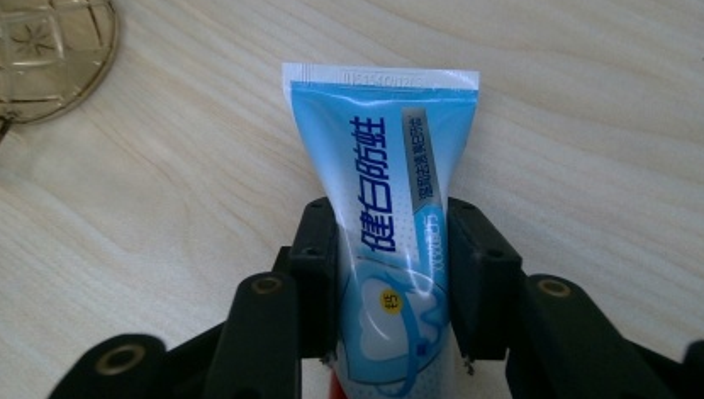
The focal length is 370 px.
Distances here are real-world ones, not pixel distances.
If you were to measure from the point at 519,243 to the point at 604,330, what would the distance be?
0.206 ft

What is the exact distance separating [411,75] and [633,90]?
0.287 feet

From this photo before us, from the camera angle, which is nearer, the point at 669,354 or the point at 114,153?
the point at 669,354

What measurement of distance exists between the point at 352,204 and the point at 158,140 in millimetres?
90

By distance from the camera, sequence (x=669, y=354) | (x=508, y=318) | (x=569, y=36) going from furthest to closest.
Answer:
(x=569, y=36) → (x=669, y=354) → (x=508, y=318)

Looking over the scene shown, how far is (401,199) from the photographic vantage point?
0.270 ft

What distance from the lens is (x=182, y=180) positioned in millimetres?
130

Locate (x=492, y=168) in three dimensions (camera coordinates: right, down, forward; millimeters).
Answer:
(47, -10, 123)

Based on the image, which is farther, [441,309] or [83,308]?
[83,308]

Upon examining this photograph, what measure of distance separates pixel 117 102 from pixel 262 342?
126 millimetres

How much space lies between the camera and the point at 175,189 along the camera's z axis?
0.427ft

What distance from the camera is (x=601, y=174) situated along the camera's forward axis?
0.392 feet

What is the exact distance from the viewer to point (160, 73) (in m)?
0.139

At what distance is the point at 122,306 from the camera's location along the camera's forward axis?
124 millimetres

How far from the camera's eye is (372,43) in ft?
0.441

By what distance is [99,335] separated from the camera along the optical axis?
0.123 metres

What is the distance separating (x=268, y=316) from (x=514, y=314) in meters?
0.046

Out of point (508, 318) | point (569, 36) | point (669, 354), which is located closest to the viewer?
point (508, 318)

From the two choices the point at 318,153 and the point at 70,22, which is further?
the point at 70,22

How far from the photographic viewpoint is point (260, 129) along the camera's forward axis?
13.2cm

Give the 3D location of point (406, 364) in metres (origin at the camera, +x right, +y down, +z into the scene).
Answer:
(0.011, 0.033, 0.074)

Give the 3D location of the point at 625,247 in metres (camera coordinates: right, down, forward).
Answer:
(0.086, 0.015, 0.115)

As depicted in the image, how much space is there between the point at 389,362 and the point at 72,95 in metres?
0.145
